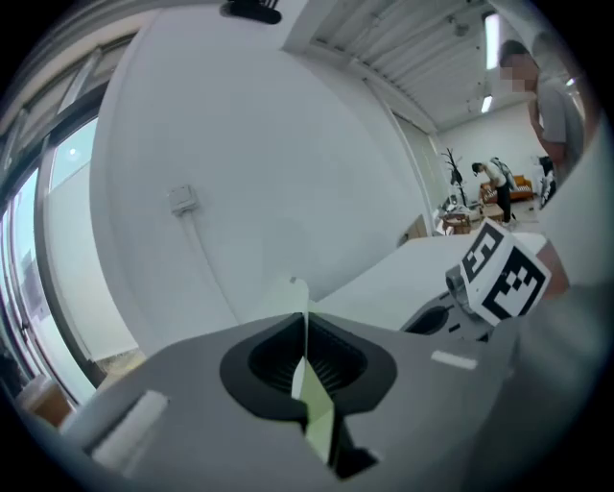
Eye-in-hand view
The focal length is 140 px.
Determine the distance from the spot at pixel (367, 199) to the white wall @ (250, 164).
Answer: about 65 cm
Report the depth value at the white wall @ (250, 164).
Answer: about 50 cm
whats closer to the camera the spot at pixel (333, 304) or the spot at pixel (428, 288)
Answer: the spot at pixel (428, 288)
